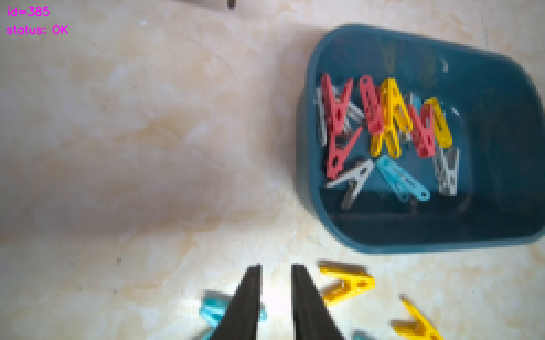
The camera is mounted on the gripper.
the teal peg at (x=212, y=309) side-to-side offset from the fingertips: 2.0 inches left
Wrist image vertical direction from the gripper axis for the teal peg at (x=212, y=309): down
